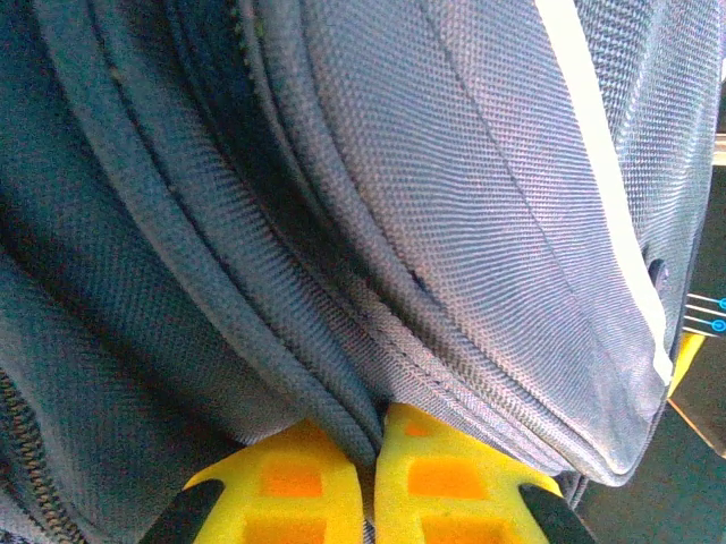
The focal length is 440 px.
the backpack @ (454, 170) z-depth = 76 millimetres
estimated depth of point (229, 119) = 62 millimetres
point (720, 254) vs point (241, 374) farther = Point (720, 254)
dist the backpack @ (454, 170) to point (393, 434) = 47 millimetres
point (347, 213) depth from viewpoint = 68 millimetres
